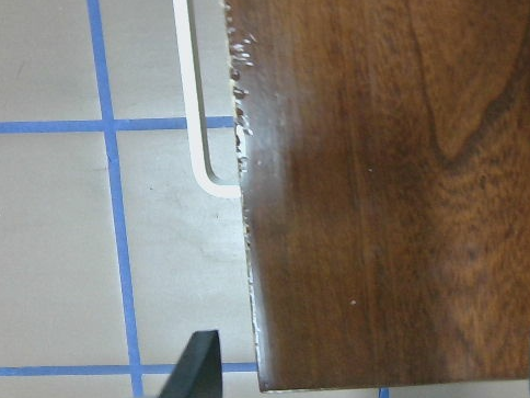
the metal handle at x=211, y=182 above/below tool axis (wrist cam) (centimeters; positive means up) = +2.7
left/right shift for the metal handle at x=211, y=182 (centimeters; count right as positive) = -8.3
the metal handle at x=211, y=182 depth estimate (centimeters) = 29.4
